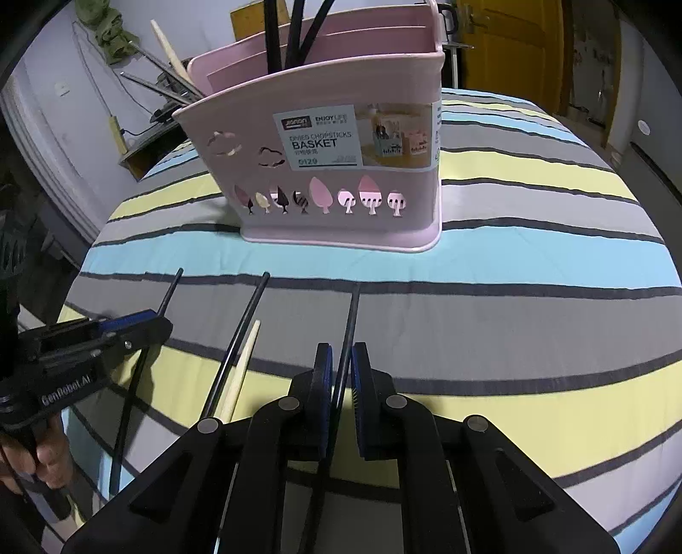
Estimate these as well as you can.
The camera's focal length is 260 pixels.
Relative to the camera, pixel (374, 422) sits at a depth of 7 cm.
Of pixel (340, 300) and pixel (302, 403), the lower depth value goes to pixel (302, 403).
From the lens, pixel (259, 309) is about 15 cm away.
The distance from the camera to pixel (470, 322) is 12 cm.
